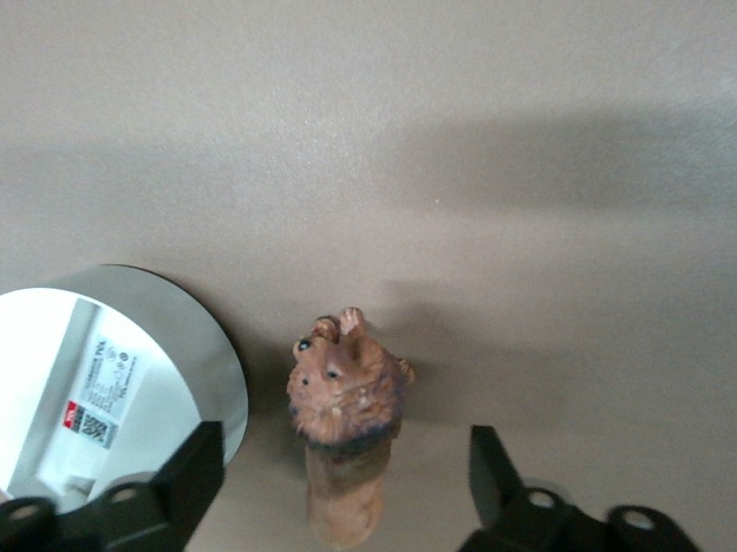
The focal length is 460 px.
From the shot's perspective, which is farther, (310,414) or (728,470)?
(728,470)

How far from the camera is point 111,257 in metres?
0.204

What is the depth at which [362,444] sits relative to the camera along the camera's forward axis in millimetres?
119

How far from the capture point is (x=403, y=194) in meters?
0.173

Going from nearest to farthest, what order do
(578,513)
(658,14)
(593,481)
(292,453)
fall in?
(578,513) → (658,14) → (593,481) → (292,453)

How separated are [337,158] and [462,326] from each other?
8.1 centimetres

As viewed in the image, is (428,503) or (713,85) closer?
(713,85)

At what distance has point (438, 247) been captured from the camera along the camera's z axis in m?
0.176

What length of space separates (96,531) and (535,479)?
0.539ft

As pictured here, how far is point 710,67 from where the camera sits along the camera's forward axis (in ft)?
0.476

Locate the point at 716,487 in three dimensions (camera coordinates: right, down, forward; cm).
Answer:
(13.9, 8.5, 17.8)

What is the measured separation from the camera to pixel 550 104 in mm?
156

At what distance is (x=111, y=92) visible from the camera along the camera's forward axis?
18.5cm

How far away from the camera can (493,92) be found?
0.159 meters

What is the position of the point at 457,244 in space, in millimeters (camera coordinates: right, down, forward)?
(34, -12, 174)

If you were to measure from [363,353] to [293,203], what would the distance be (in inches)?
3.06

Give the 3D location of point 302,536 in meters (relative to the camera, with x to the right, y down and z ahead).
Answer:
(-0.032, 0.129, 0.223)

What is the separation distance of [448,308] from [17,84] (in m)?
0.199

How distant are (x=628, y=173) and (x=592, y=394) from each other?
8.5 cm

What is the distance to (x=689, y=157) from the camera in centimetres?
15.2

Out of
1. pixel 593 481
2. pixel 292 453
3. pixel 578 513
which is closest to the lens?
pixel 578 513

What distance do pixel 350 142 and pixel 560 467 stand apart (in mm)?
158
